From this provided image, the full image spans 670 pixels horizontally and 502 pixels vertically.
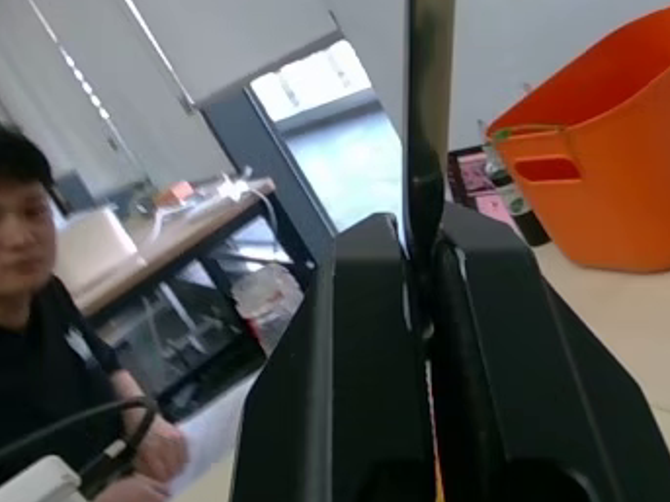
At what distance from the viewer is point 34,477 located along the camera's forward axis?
27.8 centimetres

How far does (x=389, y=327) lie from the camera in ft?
0.225

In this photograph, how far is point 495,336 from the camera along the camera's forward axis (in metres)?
0.067

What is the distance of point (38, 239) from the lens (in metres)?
1.037

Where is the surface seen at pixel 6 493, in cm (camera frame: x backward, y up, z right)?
(-28.3, -8.6, -11.7)

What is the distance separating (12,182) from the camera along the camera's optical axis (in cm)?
100.6

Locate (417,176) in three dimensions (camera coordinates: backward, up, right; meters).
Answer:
(-0.079, 0.008, 0.008)

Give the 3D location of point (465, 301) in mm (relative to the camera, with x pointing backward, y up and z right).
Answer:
(-71, -5, 12)

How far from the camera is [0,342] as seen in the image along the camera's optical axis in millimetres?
1061

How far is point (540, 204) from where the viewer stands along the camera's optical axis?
687 millimetres

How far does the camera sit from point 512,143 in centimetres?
66.8

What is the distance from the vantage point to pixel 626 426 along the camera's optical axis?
0.064 meters
